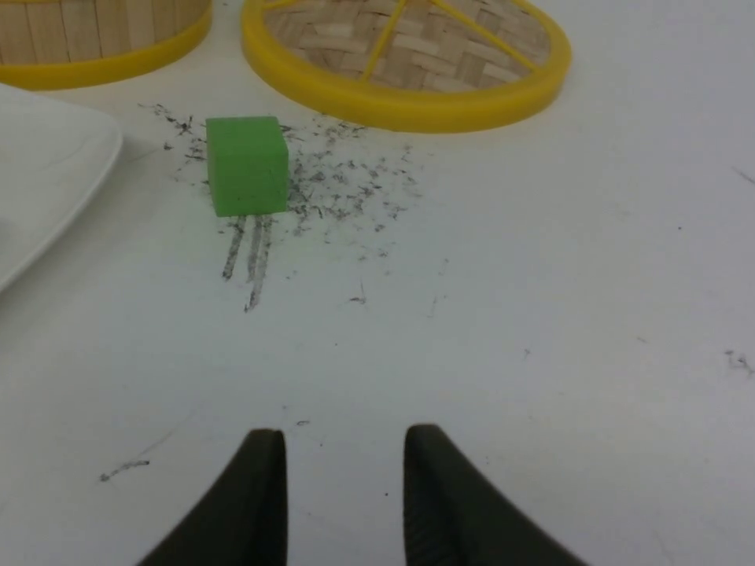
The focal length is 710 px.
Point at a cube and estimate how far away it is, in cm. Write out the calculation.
Location: (246, 144)
Opposite edges: (246, 117), (250, 215)
Apparent span = √((250 − 246)² + (215 − 117)²) = 98 px
True span ≈ 4.7 cm
Depth = focal length × true span ÷ apparent span = 710 × 4.7 ÷ 98 = 34.1 cm
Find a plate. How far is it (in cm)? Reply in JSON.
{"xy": [12, 150], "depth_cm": 36.1}
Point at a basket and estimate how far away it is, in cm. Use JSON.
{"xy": [39, 44], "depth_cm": 40.1}
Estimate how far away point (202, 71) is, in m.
0.452
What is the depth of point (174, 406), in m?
0.261
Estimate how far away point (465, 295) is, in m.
0.315
